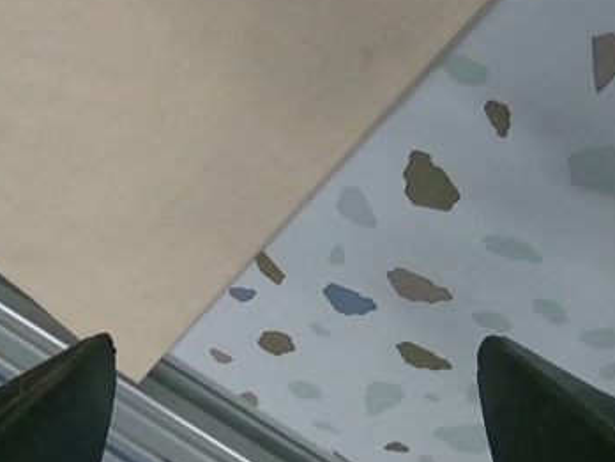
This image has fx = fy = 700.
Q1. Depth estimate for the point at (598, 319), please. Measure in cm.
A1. 20.1 cm.

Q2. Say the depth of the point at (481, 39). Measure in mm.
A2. 169 mm or so.

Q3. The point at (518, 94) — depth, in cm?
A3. About 17.3 cm from the camera.

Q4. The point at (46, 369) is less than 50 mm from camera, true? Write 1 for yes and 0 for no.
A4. 0

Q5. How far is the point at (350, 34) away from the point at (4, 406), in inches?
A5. 4.8 in

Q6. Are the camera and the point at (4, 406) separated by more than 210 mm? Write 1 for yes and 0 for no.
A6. 0

